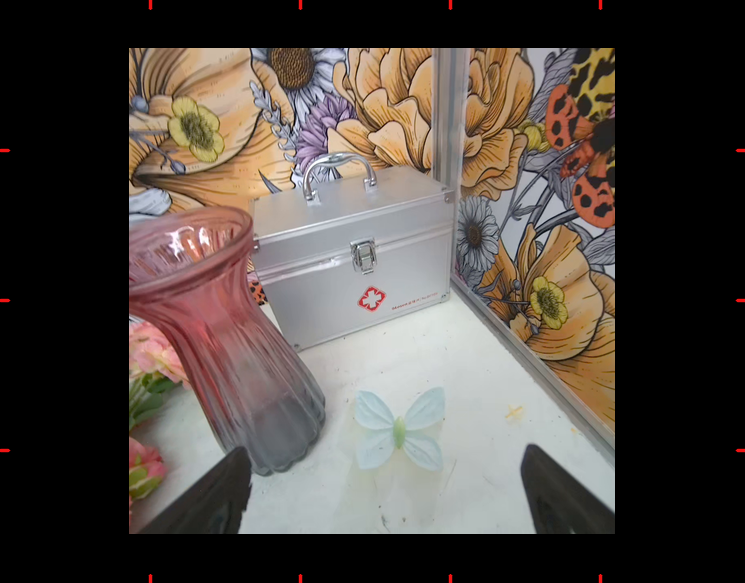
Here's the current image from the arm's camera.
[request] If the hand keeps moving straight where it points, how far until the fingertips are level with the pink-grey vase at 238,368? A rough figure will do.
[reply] Approximately 9 centimeters.
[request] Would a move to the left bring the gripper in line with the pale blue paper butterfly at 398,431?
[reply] No.
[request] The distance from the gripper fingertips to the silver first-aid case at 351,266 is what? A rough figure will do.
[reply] Approximately 27 centimeters.
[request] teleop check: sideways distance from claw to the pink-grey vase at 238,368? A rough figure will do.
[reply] Left 11 centimeters.
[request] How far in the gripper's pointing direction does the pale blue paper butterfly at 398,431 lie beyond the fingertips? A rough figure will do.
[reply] Approximately 14 centimeters.
